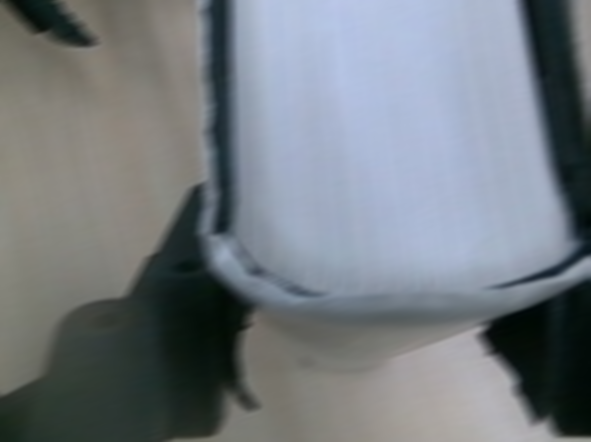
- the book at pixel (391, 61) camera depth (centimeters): 8.0
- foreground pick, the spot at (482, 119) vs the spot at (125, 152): spot at (482, 119)
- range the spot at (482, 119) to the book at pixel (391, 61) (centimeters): 1.5
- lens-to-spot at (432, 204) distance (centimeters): 7.6
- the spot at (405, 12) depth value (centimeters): 8.2
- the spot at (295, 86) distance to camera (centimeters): 7.9
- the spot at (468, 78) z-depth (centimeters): 8.0
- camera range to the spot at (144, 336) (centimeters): 6.9
